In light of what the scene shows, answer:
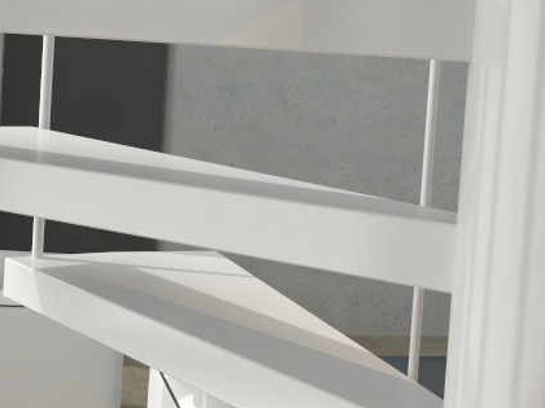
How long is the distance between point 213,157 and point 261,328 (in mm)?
4676

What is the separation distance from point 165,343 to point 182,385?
1.50 meters

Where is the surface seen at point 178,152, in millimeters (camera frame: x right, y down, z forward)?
(-494, -273, 6021)

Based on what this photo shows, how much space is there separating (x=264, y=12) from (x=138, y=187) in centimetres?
28

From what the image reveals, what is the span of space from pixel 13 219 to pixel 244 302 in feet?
15.9

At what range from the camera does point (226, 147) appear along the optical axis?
608 centimetres

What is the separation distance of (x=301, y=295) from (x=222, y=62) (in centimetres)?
134

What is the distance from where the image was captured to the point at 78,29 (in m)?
1.02

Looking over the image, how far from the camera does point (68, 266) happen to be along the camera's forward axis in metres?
1.71

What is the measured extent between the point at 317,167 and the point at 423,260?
5208 mm

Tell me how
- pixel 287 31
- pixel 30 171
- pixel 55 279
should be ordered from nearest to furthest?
pixel 287 31, pixel 30 171, pixel 55 279

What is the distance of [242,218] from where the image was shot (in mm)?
1113

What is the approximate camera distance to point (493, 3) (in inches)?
35.6

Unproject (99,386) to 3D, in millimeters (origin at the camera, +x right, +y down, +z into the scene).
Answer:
(-555, 582, 3723)

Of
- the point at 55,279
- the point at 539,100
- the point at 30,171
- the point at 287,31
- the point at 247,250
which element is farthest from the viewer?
the point at 55,279

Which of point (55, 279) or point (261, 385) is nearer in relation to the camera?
point (261, 385)

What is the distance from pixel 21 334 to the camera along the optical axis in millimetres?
3658

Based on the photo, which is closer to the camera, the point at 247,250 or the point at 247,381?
the point at 247,250

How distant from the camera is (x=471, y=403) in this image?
94 cm

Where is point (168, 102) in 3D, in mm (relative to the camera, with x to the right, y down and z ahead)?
(-569, -551, 6231)

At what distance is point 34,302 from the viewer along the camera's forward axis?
5.48ft

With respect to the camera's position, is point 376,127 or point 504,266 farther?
point 376,127

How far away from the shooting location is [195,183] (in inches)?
45.9
